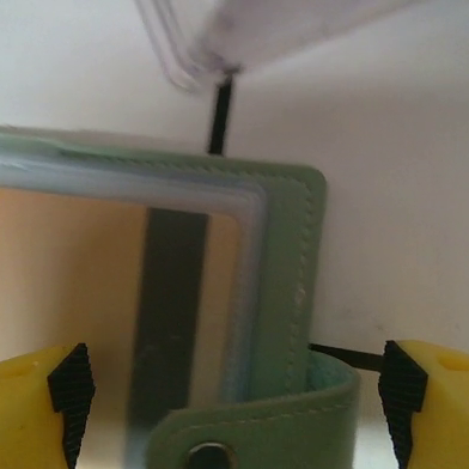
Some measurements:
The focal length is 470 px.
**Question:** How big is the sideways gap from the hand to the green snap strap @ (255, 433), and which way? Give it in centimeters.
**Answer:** 0.4cm right

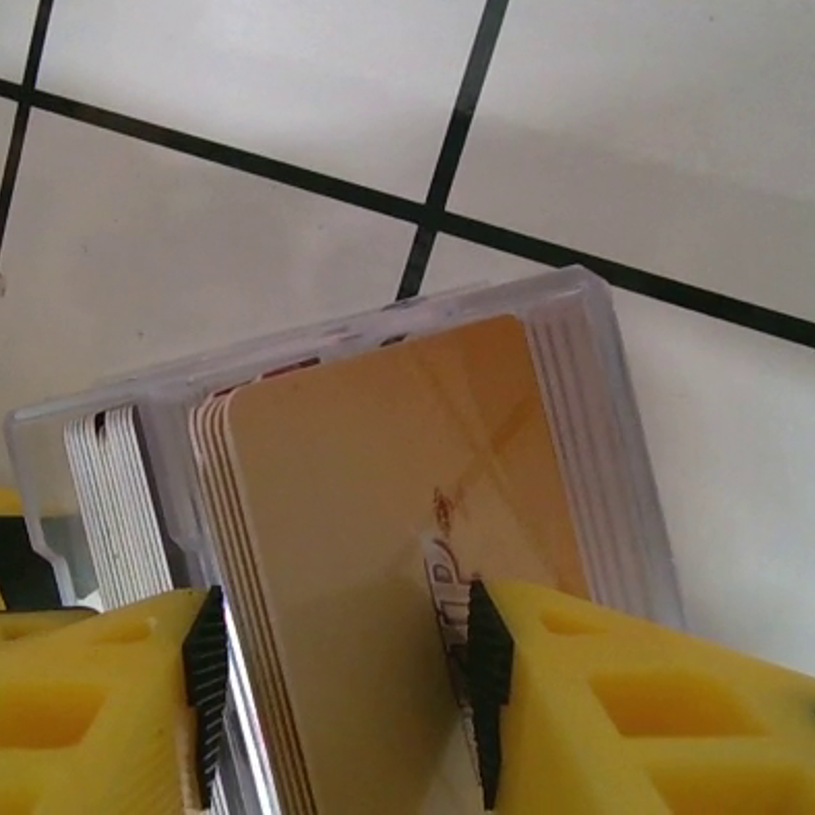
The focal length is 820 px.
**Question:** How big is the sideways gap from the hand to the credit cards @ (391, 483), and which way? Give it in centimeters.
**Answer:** 0.6cm right

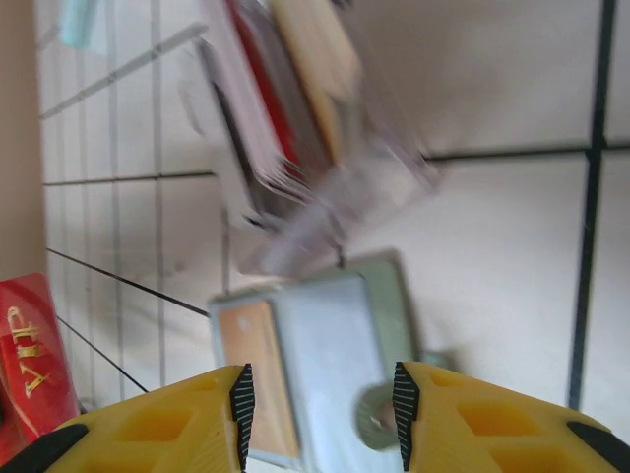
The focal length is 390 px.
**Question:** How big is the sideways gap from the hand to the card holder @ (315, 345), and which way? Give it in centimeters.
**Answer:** 0.2cm left

